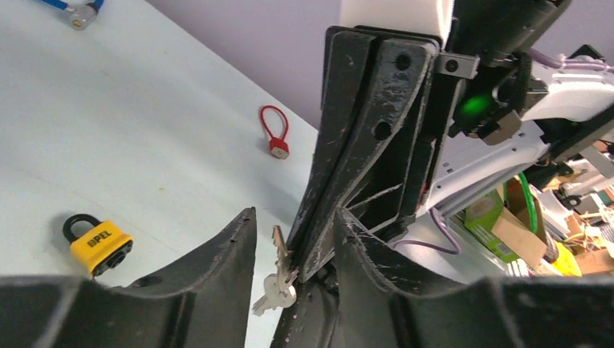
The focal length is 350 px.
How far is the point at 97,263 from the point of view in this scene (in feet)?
1.057

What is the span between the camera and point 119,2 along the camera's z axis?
62.3cm

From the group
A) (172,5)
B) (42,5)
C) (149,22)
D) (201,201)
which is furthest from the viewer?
(172,5)

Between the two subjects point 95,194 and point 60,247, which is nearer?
point 60,247

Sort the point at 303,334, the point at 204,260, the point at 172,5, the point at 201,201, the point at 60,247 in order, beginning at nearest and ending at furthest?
1. the point at 204,260
2. the point at 60,247
3. the point at 303,334
4. the point at 201,201
5. the point at 172,5

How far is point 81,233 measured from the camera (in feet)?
1.153

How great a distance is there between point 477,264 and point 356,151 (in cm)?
76.8

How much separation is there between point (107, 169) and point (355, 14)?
366 millimetres

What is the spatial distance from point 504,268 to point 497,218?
0.158 m

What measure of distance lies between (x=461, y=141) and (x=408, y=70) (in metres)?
0.356

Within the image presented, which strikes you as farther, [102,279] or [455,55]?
[102,279]

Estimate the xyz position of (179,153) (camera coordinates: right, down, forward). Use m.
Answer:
(-0.185, -0.030, 0.494)

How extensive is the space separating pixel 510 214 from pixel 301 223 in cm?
78.8

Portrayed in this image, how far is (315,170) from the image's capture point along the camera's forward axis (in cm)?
17.2

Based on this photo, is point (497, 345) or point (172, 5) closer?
point (497, 345)

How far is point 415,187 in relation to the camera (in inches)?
7.72

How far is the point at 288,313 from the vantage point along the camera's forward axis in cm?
44.0

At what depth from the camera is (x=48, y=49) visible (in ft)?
1.536

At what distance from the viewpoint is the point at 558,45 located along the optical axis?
0.632 meters

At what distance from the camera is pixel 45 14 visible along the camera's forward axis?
503 millimetres

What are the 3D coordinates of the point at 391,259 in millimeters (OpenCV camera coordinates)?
(22, 22, 90)

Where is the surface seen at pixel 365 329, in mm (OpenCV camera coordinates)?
(12, 31, 70)

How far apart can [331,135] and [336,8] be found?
57.4cm
